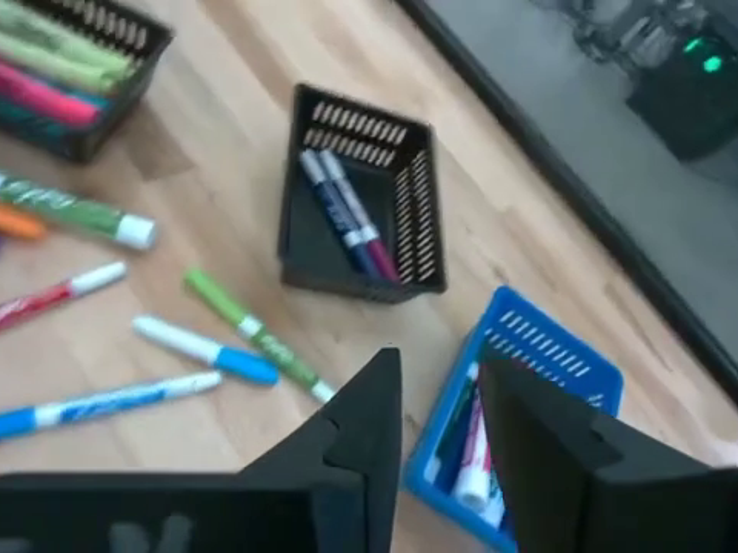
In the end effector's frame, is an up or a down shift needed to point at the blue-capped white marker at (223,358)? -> down
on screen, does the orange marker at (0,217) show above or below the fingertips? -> above
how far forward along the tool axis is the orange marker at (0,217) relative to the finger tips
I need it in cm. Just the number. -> 17.4
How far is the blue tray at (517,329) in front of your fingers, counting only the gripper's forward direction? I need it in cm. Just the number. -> 23.1
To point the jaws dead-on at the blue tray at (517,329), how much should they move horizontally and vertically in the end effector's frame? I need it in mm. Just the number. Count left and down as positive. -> [-78, 104]
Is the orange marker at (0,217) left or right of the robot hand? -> left
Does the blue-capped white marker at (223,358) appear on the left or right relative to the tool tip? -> left
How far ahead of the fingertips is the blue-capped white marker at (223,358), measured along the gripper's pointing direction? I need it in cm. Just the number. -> 16.1
